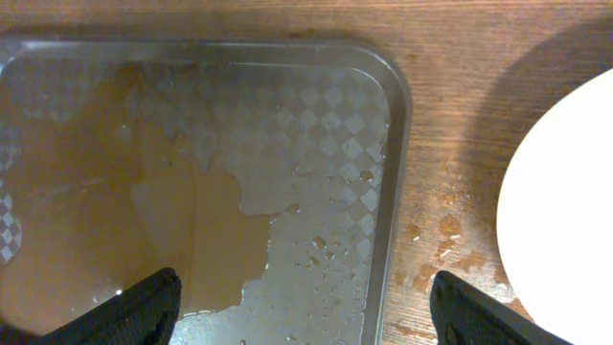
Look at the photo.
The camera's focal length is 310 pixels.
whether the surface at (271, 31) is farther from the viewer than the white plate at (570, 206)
Yes.

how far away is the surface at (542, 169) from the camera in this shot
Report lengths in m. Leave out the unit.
0.183

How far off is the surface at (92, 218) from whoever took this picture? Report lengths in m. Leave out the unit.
0.288

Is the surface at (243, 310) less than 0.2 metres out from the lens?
No.

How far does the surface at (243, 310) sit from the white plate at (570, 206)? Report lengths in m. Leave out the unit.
0.240

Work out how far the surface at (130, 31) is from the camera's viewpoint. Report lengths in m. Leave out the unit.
0.274

